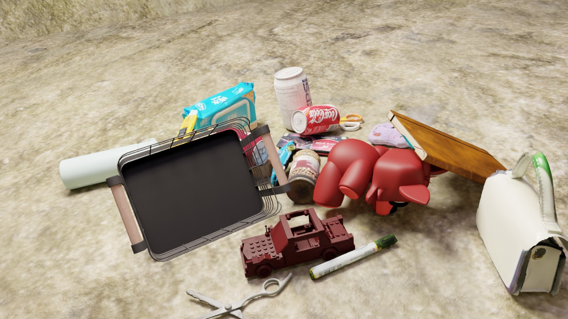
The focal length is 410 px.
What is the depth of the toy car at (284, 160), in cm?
80.2
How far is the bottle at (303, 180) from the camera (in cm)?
76.5
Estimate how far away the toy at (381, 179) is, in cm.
67.7
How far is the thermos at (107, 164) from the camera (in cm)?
87.5
